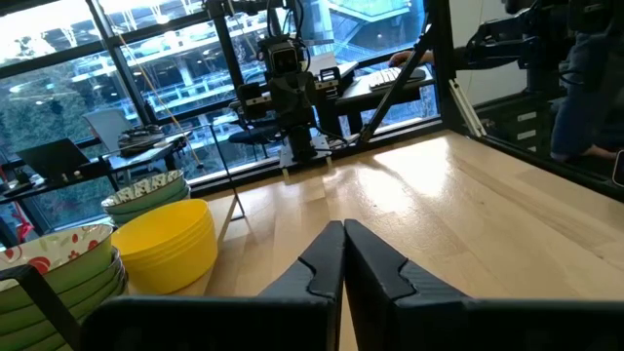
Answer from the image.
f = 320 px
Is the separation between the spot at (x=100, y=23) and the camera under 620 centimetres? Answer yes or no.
yes
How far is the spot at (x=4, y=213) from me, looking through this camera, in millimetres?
2675 millimetres
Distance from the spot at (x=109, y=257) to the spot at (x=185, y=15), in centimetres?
319.9 centimetres
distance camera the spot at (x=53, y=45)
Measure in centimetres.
274.4 centimetres
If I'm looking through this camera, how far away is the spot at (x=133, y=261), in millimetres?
309 millimetres
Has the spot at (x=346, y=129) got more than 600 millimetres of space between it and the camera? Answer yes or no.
yes
